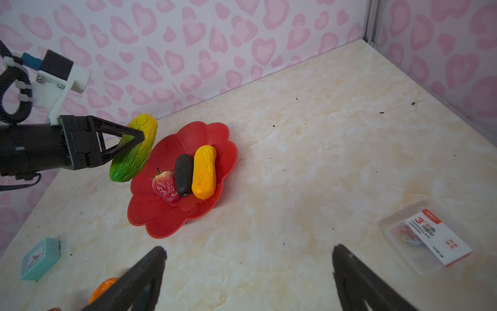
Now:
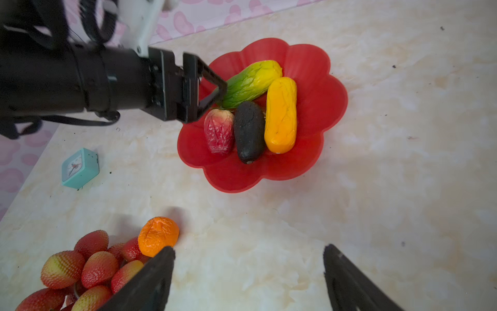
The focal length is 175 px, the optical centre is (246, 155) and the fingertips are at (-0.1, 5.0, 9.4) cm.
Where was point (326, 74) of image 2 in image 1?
[227, 139]
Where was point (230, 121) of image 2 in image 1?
[170, 175]
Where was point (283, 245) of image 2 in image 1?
[209, 272]
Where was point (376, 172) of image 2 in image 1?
[266, 198]
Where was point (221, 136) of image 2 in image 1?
[169, 187]
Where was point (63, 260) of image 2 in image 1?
out of view
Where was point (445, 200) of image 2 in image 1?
[304, 206]
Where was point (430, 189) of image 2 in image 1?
[296, 201]
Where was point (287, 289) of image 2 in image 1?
[212, 307]
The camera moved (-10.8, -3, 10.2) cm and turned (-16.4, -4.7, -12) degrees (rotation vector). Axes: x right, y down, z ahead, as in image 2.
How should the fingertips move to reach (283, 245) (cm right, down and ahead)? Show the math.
Same point in image 1: (209, 272)
Lens distortion: small
With the camera's turn undone = (209, 272) rotated by (16.4, 4.7, 12) degrees = (212, 202)
Shift in x = 212 - 283 = -71 px
Pixels from centre = 212 - 246 = -34 px
Depth = (focal length * move right - pixels from centre * move ahead) / shift = (175 * (-10.8) - (-34) * 10.2) / (-71) = (-1890 - (-346.8)) / (-71) = -1543.2 / (-71) = 21.7 cm
Right of the camera: about 4.6 cm
Down from the camera: about 10.4 cm
Offset = (right, down, depth) - fingertips = (4.6, 10.4, 21.7) - (-0.1, 5.0, 9.4) = (4.7, 5.4, 12.3) cm
Between the fingers? no
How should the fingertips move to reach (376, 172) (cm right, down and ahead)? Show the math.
Same point in image 1: (266, 198)
Lens distortion: small
With the camera's turn undone = (266, 198) rotated by (16.4, 4.7, 12) degrees = (276, 152)
Shift in x = 276 - 376 = -100 px
Pixels from centre = 276 - 246 = 30 px
Depth = (focal length * move right - pixels from centre * move ahead) / shift = (175 * (-10.8) - 30 * 10.2) / (-100) = (-1890 - 306) / (-100) = -2196 / (-100) = 22.0 cm
Right of the camera = (x - centre x) * depth / focal length = (376 - 246) * 22.0 / 175 = 16.3 cm
Down from the camera = (y - centre y) * depth / focal length = (172 - 155) * 22.0 / 175 = 2.1 cm
Offset = (right, down, depth) - fingertips = (16.3, 2.1, 22.0) - (-0.1, 5.0, 9.4) = (16.4, -2.9, 12.6) cm
Between the fingers? no
